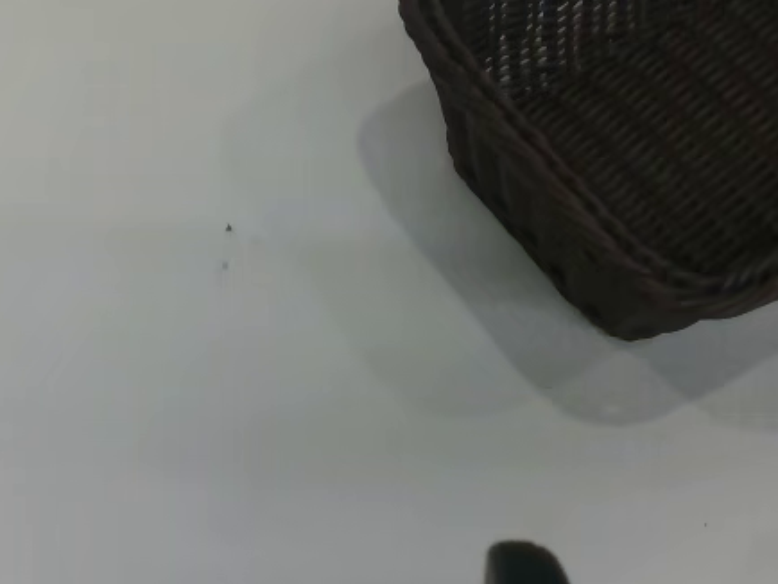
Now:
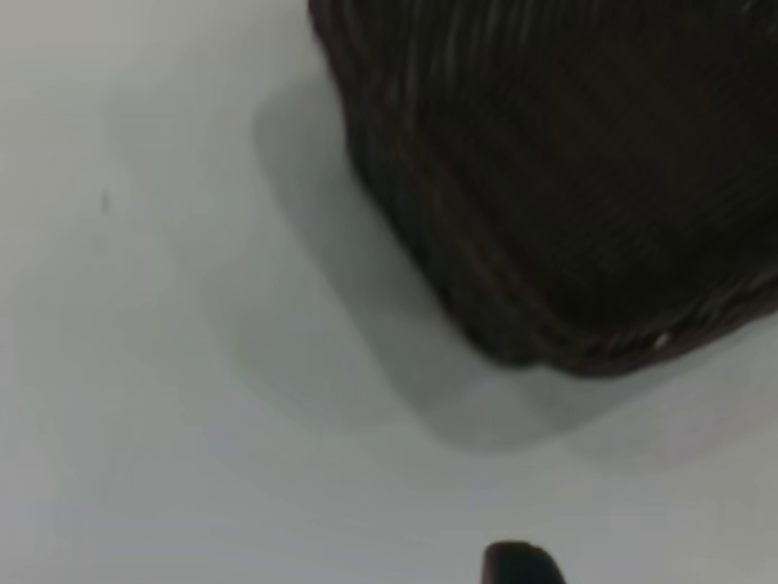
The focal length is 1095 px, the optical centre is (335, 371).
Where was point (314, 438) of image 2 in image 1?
[439, 421]
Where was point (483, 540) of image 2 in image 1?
[618, 508]
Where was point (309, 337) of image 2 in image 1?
[425, 327]
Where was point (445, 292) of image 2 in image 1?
[556, 270]
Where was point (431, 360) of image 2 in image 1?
[548, 339]
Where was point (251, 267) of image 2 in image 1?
[364, 267]
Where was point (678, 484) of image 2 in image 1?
out of view
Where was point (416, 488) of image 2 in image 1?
[545, 462]
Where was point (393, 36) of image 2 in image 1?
[482, 32]
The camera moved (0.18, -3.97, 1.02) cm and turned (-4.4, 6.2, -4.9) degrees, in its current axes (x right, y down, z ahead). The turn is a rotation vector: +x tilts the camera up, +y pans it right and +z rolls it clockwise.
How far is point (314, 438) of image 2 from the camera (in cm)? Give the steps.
In image 1: (439, 421)
Lens distortion: small
Without the rotation = (439, 421) rotated by (4.4, -6.2, 4.9) degrees = (319, 340)
Shift in y = 340 - 438 = -98 px
Pixels from centre = 340 - 371 = -31 px
Depth = (focal length * move down - pixels from centre * move ahead) / shift = (1095 * (-3.97) - (-31) * 1.02) / (-98) = (-4347.15 - (-31.62)) / (-98) = -4315.53 / (-98) = 44.0 cm
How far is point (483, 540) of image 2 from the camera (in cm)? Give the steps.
In image 1: (618, 508)
Lens distortion: small
Without the rotation = (618, 508) rotated by (4.4, -6.2, 4.9) degrees = (484, 439)
Shift in y = 439 - 540 = -101 px
Pixels from centre = 439 - 371 = 68 px
Depth = (focal length * move down - pixels from centre * move ahead) / shift = (1095 * (-3.97) - 68 * 1.02) / (-101) = (-4347.15 - 69.36) / (-101) = -4416.51 / (-101) = 43.7 cm
